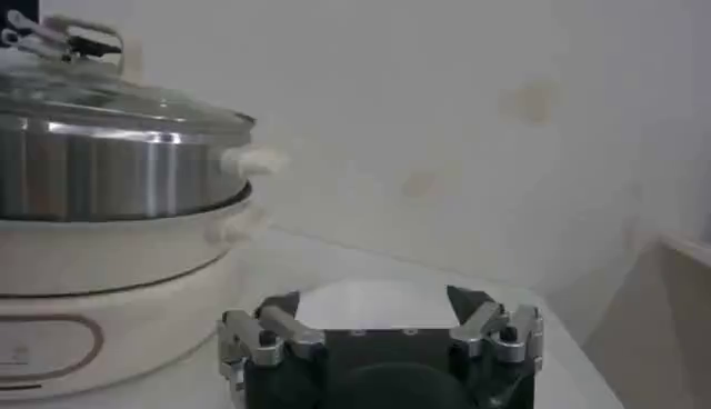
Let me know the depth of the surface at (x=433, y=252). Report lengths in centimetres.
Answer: 66.9
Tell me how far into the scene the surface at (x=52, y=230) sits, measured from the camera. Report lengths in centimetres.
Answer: 22.8
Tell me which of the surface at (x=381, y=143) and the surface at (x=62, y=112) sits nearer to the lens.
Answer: surface at (x=62, y=112)
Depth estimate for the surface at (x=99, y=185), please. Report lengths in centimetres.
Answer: 23.4
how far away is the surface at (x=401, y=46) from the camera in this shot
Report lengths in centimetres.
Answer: 59.8
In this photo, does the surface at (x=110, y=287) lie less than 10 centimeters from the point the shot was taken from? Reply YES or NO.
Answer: NO.
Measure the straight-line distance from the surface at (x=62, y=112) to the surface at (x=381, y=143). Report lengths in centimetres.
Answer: 48.3
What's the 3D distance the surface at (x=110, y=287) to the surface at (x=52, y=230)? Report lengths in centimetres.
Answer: 5.7
